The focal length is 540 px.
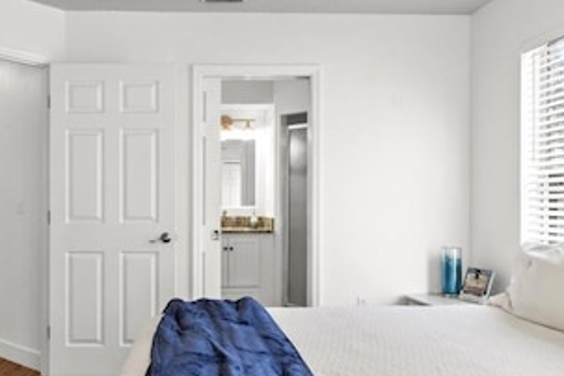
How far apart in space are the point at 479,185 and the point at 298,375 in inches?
124

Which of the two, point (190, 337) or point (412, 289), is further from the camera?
point (412, 289)

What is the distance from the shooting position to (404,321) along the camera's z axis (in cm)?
226

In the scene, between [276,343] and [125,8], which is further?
[125,8]

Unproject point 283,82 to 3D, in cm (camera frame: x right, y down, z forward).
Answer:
(-1, -109, 587)

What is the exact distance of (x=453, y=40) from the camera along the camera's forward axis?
426cm

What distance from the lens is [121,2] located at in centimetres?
371

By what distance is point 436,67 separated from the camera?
4228 millimetres

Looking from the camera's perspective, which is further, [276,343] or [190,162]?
[190,162]

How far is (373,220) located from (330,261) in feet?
1.42

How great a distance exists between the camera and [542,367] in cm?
165

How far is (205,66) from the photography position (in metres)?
3.95

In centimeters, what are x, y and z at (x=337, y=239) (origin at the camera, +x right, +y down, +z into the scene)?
(39, 38, 406)

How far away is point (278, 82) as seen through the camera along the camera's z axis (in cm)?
592

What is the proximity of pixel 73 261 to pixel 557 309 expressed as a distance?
285cm

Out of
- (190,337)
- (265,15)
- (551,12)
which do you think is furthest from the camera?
(265,15)

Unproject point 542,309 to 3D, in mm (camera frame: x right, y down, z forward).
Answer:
(980, 474, 2214)

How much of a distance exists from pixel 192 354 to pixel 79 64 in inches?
115

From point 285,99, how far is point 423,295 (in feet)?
8.75

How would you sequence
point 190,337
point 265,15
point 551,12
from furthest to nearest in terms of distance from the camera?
point 265,15
point 551,12
point 190,337

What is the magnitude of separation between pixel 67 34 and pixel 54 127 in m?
0.72

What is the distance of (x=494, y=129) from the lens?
13.0 feet

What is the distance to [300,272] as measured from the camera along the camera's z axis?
5726 mm
